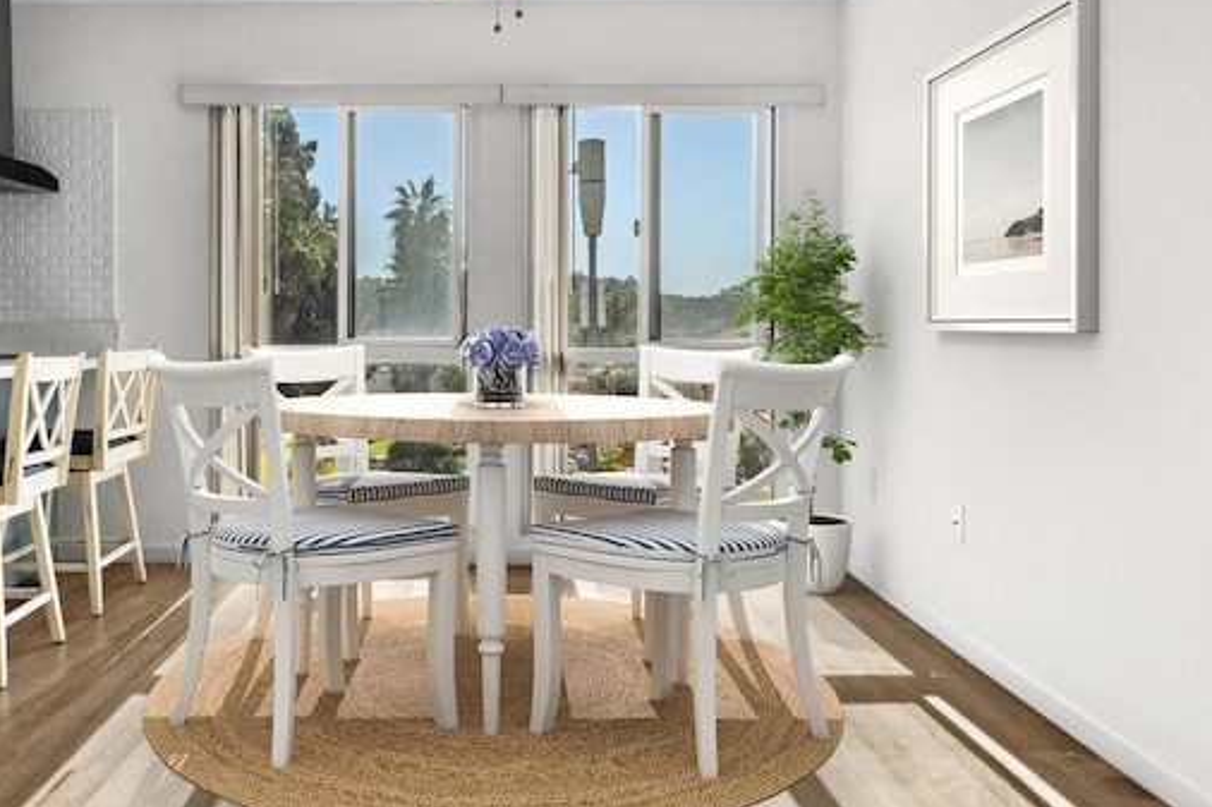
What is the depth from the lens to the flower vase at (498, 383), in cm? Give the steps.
Edge pixels: (473, 386), (524, 386)
Real size across the line of sight ≈ 14.0 cm
Size in pixels = 524 - 473 = 51 px
Focal length ≈ 1080 px
Distance from the camera = focal length · real size / size in pixels = 1080 · 14.0 / 51 = 296.5 cm
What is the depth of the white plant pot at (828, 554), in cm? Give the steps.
Edge pixels: (829, 514), (829, 595)
Real size across the line of sight ≈ 30.9 cm
Size in pixels = 595 - 514 = 81 px
Distance from the camera = focal length · real size / size in pixels = 1080 · 30.9 / 81 = 412.0 cm
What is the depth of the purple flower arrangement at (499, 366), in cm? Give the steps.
Edge pixels: (459, 354), (540, 354)
Real size across the line of sight ≈ 22.4 cm
Size in pixels = 540 - 459 = 81 px
Distance from the camera = focal length · real size / size in pixels = 1080 · 22.4 / 81 = 298.7 cm
